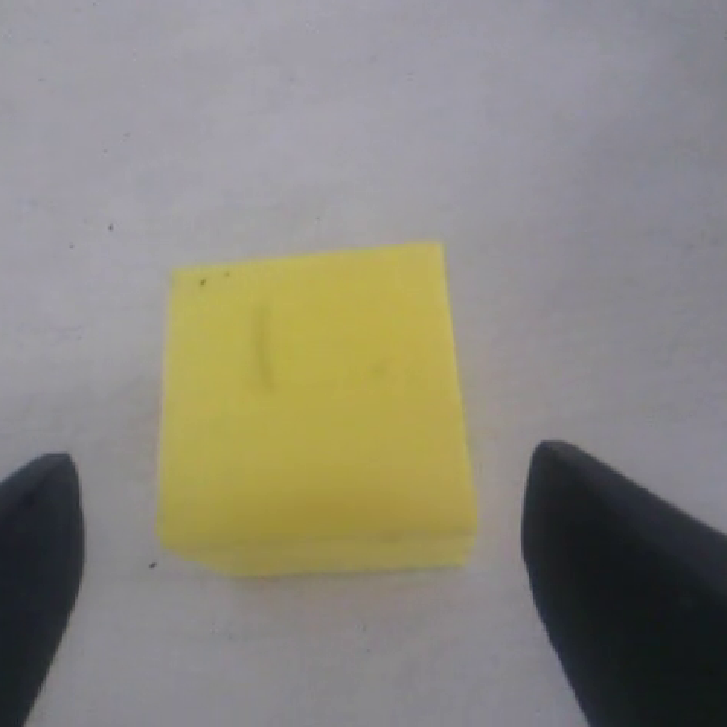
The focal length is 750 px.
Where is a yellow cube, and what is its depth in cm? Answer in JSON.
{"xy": [314, 456], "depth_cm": 13.8}
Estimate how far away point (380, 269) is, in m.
0.15
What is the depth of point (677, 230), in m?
0.22
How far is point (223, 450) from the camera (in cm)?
14.3
